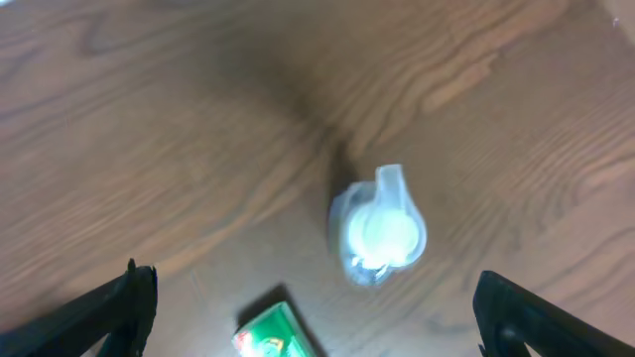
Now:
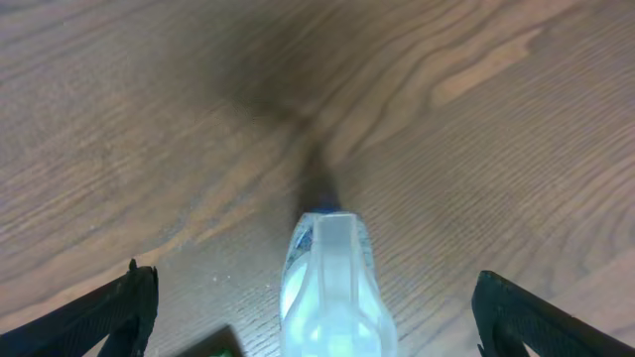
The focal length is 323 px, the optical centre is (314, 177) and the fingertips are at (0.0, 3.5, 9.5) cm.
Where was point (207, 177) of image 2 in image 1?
[259, 172]
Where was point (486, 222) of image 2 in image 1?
[470, 196]
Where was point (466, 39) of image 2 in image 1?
[445, 62]
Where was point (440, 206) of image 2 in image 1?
[435, 185]
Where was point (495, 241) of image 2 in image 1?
[477, 209]
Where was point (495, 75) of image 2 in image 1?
[467, 89]
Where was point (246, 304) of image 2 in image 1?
[296, 266]
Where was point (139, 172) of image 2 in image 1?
[207, 170]
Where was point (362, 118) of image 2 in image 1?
[373, 122]
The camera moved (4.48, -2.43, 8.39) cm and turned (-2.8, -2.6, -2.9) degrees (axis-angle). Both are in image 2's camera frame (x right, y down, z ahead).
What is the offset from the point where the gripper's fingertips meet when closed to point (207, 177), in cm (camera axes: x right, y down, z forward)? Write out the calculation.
Same point in image 1: (259, 172)
Lens distortion: small
Without the rotation = (259, 172) rotated by (2.8, 2.6, 2.9) degrees = (275, 154)
Shift in x = 275 - 207 = 68 px
Pixels from centre = 275 - 314 = -39 px
Depth = (focal length · move right - pixels from centre · move ahead) / shift = (323 · 4.48 - (-39) · 8.39) / 68 = (1447.04 - (-327.21)) / 68 = 1774.25 / 68 = 26.1 cm
Right of the camera = (x - centre x) · depth / focal length = (207 - 314) · 26.1 / 323 = -8.6 cm
Down from the camera = (y - centre y) · depth / focal length = (177 - 177) · 26.1 / 323 = 0.0 cm
From the fingertips = (right, down, depth) - fingertips = (-8.6, 0.0, 26.1) - (0.0, 3.5, 9.5) = (-8.6, -3.5, 16.6) cm
Between the fingers? no
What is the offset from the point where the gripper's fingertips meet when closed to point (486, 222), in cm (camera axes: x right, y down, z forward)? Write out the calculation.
Same point in image 1: (470, 196)
Lens distortion: small
Without the rotation = (470, 196) rotated by (2.8, 2.6, 2.9) degrees = (487, 189)
Shift in y = 189 - 222 = -33 px
Pixels from centre = 189 - 177 = 12 px
Depth = (focal length · move down - pixels from centre · move ahead) / shift = (323 · (-2.43) - 12 · 8.39) / (-33) = (-784.89 - 100.68) / (-33) = -885.57 / (-33) = 26.8 cm
Right of the camera = (x - centre x) · depth / focal length = (486 - 314) · 26.8 / 323 = 14.3 cm
Down from the camera = (y - centre y) · depth / focal length = (222 - 177) · 26.8 / 323 = 3.7 cm
From the fingertips = (right, down, depth) - fingertips = (14.3, 3.7, 26.8) - (0.0, 3.5, 9.5) = (14.3, 0.2, 17.3) cm
Between the fingers? no
